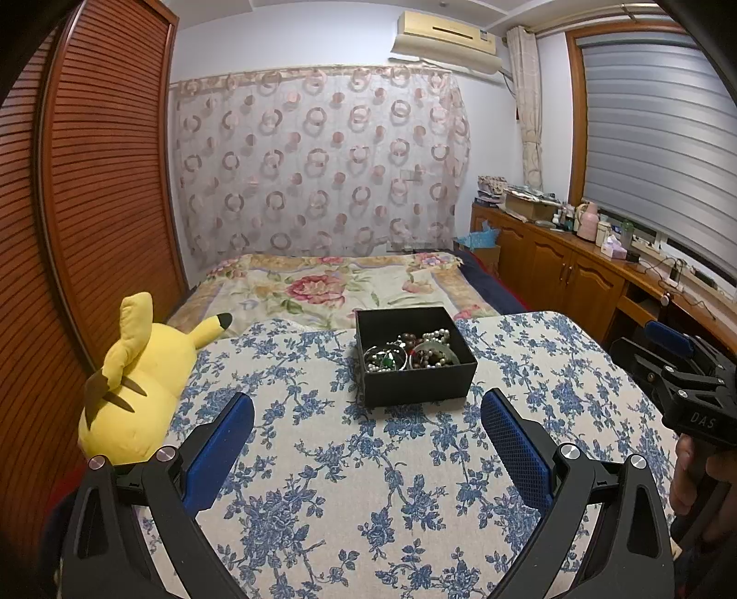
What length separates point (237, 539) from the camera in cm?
16.9

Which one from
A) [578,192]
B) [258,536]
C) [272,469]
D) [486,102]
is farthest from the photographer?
[486,102]

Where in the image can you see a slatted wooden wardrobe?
(92, 184)

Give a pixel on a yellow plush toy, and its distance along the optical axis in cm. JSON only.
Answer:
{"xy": [138, 383], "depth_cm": 43.2}

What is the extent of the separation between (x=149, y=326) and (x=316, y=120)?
187.4 centimetres

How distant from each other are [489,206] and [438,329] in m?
2.07

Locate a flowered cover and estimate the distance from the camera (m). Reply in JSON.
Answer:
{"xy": [332, 286], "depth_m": 1.251}

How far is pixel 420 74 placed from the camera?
159.2cm

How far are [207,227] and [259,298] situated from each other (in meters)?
1.29

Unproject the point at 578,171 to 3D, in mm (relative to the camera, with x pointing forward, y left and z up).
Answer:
(1420, -1507, 1016)

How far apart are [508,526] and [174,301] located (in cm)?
136.3

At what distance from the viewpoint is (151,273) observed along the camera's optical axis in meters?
0.88

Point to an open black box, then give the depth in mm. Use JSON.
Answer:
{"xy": [417, 379], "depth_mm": 299}

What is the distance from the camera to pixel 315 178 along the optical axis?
1.91 metres

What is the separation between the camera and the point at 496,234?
193.0 centimetres

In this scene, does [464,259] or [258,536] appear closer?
[258,536]

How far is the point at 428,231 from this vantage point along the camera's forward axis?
2.25 meters

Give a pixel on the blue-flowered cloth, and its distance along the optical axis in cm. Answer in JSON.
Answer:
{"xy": [350, 484], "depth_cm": 23.3}

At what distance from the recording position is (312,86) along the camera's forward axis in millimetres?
1549

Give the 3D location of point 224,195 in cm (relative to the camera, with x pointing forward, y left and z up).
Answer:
(181.3, 109.1, 89.6)

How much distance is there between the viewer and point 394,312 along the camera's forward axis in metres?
0.40

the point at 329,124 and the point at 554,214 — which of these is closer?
the point at 554,214
